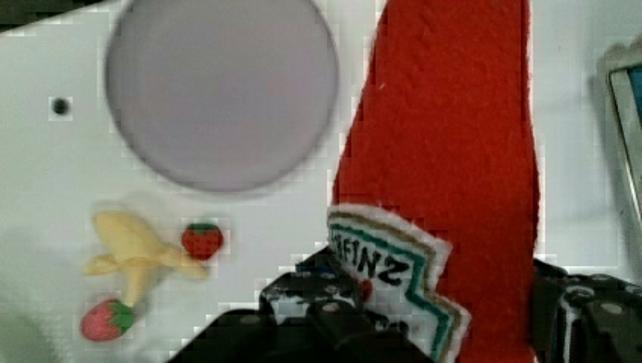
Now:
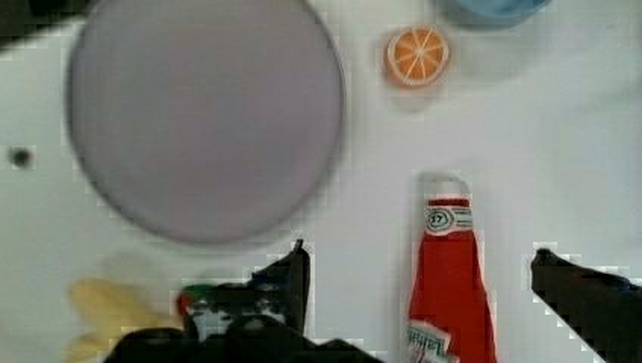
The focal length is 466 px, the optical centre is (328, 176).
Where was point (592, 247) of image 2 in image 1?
hidden
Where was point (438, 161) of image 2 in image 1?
hidden
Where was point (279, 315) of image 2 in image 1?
on the gripper
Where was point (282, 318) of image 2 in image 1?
on the gripper
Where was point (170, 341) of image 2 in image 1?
on the gripper
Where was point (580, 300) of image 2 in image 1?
on the gripper
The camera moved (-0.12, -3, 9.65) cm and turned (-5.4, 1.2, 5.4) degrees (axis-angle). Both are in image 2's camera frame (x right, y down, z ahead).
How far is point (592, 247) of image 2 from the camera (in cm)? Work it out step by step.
Same point in image 1: hidden, so can't triangulate
Depth ≈ 41.7 cm
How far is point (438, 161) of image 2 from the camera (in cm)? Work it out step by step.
Same point in image 1: hidden, so can't triangulate
Depth ≈ 40.1 cm
